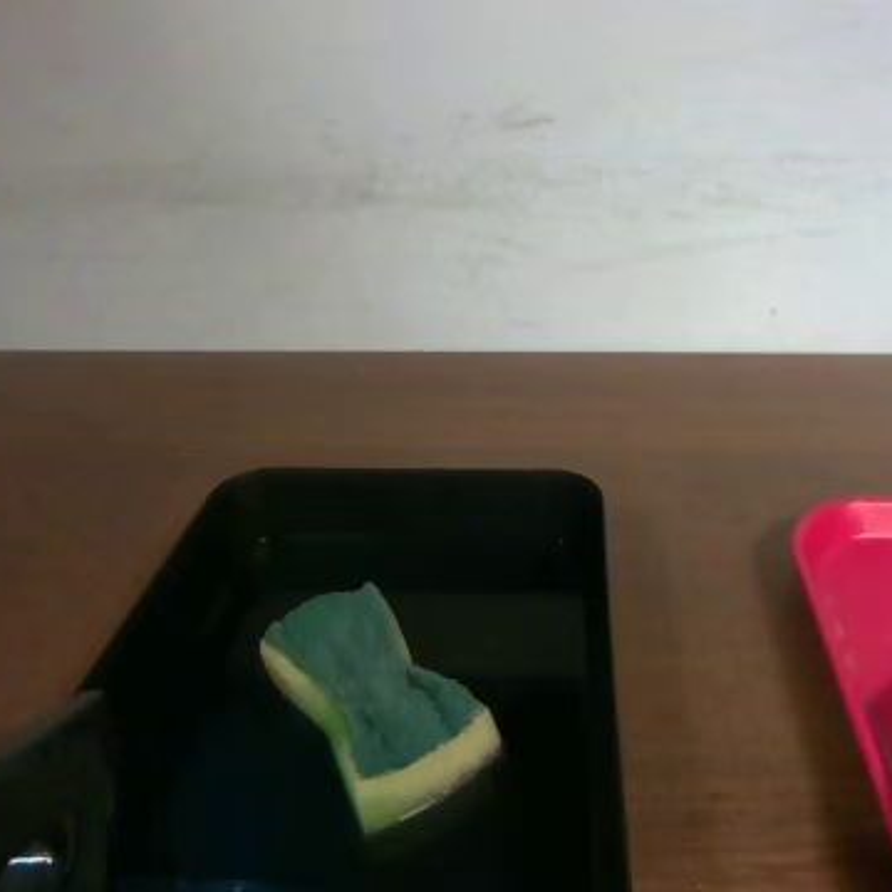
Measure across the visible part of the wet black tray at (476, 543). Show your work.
Physical size ~ 19.1 cm
Opposite edges: (87, 682), (610, 678)
Size in the image = sqrt((610 - 87)**2 + (682 - 678)**2) = 523 px
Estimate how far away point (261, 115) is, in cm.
55.2
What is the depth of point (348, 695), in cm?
28.6
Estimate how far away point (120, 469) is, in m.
0.49
